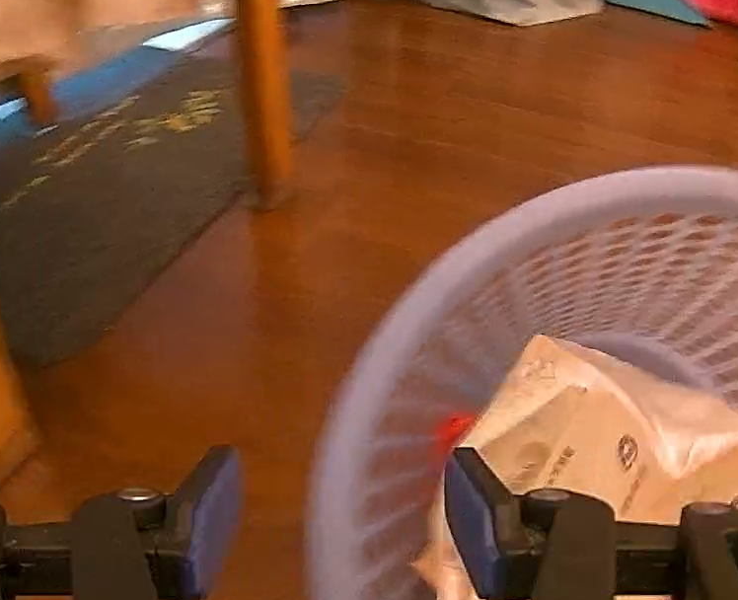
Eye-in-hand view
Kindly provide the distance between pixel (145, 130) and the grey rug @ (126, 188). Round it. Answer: ~12cm.
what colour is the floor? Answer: the floor is reddish brown.
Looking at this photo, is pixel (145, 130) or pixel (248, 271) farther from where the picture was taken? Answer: Pixel (145, 130).
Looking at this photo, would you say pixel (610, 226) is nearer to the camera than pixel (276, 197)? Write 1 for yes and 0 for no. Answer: 1
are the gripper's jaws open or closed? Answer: open
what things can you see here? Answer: a round plastic basket with a crumpled packet in it, a dark mat, wooden legs and a wooden floor.
